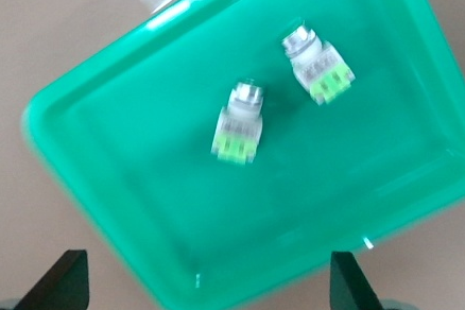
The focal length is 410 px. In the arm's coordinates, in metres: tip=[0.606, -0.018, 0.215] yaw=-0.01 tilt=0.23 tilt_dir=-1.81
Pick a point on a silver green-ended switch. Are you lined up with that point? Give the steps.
Silver green-ended switch: at (239, 124)
Spot straight below the gripper: (235, 112)
Gap right in the image ≈ 0.003 m
Gap up in the image ≈ -0.009 m
Image right, in the arm's axes = (cos(yaw), sin(yaw)) = (cos(-0.01), sin(-0.01)) = (1.000, -0.010)
Image up, in the arm's axes = (-sin(yaw), cos(yaw)) = (0.010, 1.000)
Move = gap right × image right + gap up × image up = 0.003 × (1.000, -0.010) + (-0.009) × (0.010, 1.000) = (0.003, -0.009) m
New position = tip + move = (0.606, -0.018) + (0.003, -0.009) = (0.609, -0.027) m
Length of the move = √(0.003² + (-0.009)²) = 0.009 m
Lined up (within 0.02 m)? 0.009 < 0.02, so yes
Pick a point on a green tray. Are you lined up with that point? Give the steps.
Green tray: at (213, 233)
Spot straight below the gripper: (235, 112)
Gap right in the image ≈ -0.025 m
Gap up in the image ≈ -0.129 m
Image right, in the arm's axes = (cos(yaw), sin(yaw)) = (cos(-0.01), sin(-0.01)) = (1.000, -0.010)
Image up, in the arm's axes = (-sin(yaw), cos(yaw)) = (0.010, 1.000)
Move = gap right × image right + gap up × image up = -0.025 × (1.000, -0.010) + (-0.129) × (0.010, 1.000) = (-0.026, -0.129) m
New position = tip + move = (0.606, -0.018) + (-0.026, -0.129) = (0.580, -0.147) m
Length of the move = √((-0.026)² + (-0.129)²) = 0.132 m
Lined up (within 0.02 m)? 0.132 ≥ 0.02, so no
